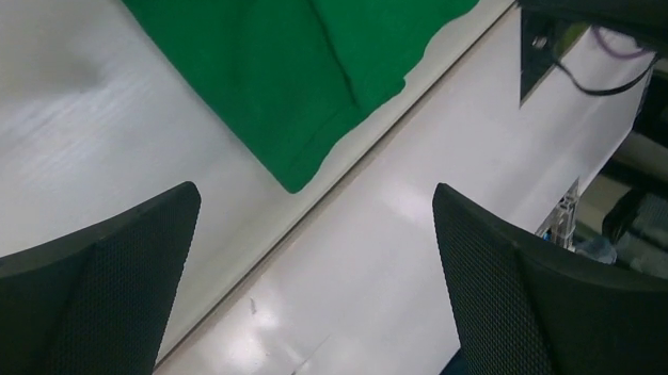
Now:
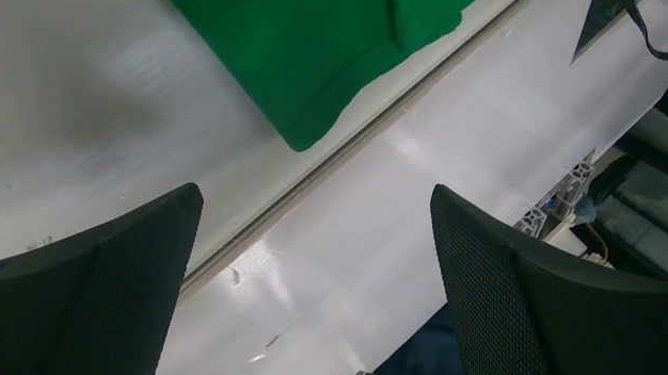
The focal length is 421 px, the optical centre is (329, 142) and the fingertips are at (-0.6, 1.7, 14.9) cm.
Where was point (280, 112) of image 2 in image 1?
[276, 163]
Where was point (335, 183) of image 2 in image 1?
[327, 220]
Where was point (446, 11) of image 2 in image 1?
[390, 80]
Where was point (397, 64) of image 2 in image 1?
[361, 121]
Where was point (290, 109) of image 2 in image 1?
[285, 160]
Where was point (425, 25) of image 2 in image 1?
[376, 90]
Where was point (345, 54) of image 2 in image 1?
[319, 117]
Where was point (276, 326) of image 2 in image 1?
[292, 362]
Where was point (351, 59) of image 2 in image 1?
[326, 119]
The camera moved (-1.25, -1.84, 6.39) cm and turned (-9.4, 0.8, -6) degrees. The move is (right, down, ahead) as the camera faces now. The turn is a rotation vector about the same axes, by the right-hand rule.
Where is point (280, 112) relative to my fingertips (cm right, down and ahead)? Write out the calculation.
Same point in image 1: (276, 163)
Lens distortion: small
Corrected for the turn = (276, 163) rotated by (9.4, -0.8, 6) degrees = (271, 88)
Shift in y = 88 - 112 = -24 px
Pixels from centre = 88 - 142 = -54 px
Depth = (focal length · move down - pixels from centre · move ahead) / shift = (421 · (-1.84) - (-54) · 6.39) / (-24) = (-774.64 - (-345.06)) / (-24) = -429.58 / (-24) = 17.9 cm
Right of the camera = (x - centre x) · depth / focal length = (280 - 329) · 17.9 / 421 = -2.1 cm
Down from the camera = (y - centre y) · depth / focal length = (112 - 142) · 17.9 / 421 = -1.3 cm
Offset = (right, down, depth) - fingertips = (-2.1, -1.3, 17.9) - (-0.6, 1.7, 14.9) = (-1.5, -3.0, 3.0) cm
Would closing now pinch that exact spot? no
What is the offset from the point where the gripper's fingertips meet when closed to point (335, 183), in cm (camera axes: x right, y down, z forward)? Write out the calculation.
Same point in image 1: (327, 220)
Lens distortion: small
Corrected for the turn = (327, 220) rotated by (9.4, -0.8, 6) degrees = (317, 149)
Shift in y = 149 - 183 = -34 px
Pixels from centre = 149 - 142 = 7 px
Depth = (focal length · move down - pixels from centre · move ahead) / shift = (421 · (-1.84) - 7 · 6.39) / (-34) = (-774.64 - 44.73) / (-34) = -819.37 / (-34) = 24.1 cm
Right of the camera = (x - centre x) · depth / focal length = (335 - 329) · 24.1 / 421 = 0.3 cm
Down from the camera = (y - centre y) · depth / focal length = (183 - 142) · 24.1 / 421 = 2.3 cm
Offset = (right, down, depth) - fingertips = (0.3, 2.3, 24.1) - (-0.6, 1.7, 14.9) = (0.9, 0.6, 9.2) cm
Would closing now pinch that exact spot? no
